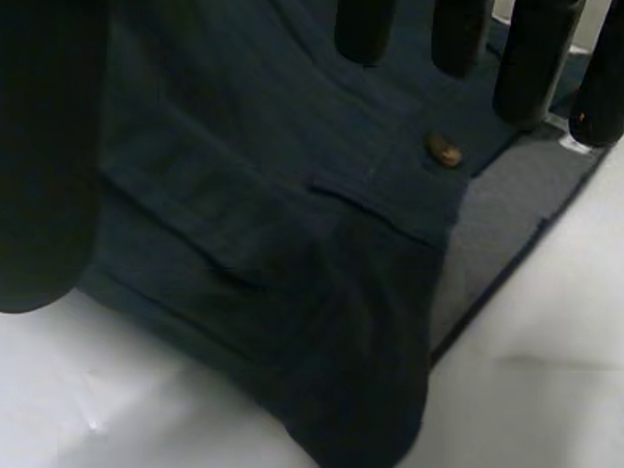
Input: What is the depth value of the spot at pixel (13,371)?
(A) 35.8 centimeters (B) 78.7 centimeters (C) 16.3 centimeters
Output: C
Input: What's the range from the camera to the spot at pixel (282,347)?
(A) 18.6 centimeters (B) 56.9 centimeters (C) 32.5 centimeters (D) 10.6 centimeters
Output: A
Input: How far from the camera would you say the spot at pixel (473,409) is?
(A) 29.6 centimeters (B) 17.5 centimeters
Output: B
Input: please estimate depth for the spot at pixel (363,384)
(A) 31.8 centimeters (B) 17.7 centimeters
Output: B
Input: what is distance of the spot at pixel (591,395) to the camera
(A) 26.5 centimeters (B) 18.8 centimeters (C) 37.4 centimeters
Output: B
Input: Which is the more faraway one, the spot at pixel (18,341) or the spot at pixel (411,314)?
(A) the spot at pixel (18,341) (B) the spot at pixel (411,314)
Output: B
